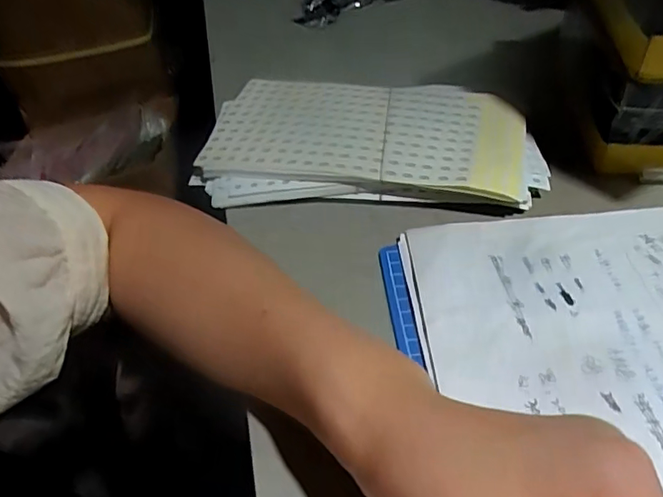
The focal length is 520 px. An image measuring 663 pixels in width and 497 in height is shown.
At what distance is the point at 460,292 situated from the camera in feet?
1.001

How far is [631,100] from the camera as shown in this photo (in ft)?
1.130

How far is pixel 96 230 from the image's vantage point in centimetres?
29.1

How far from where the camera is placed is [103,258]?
0.295 metres

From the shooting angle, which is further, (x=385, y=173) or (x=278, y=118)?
(x=278, y=118)

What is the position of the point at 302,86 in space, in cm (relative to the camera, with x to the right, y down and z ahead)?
(-2.5, -14.1, 45.4)

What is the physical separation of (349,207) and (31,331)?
215mm

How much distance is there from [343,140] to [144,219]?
0.513 ft

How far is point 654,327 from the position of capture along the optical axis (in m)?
0.284

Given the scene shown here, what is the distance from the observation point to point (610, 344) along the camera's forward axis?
0.276m

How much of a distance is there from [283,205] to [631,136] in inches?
9.70

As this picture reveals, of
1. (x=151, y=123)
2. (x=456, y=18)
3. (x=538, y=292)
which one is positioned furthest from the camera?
(x=151, y=123)

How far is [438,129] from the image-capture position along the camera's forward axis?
39.0 centimetres

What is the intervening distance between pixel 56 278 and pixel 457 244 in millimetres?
234

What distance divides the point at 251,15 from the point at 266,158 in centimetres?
39.7

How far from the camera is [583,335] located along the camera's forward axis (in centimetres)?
28.3

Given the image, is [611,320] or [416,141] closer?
[611,320]

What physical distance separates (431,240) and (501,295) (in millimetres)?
59

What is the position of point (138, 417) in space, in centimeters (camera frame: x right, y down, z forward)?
(-38.1, 33.4, 103.1)

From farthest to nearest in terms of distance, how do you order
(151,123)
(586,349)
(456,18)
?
1. (151,123)
2. (456,18)
3. (586,349)

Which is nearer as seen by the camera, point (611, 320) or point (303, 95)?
point (611, 320)

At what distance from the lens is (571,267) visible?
31.7cm

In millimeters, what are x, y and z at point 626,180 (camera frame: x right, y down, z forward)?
(215, -50, 379)
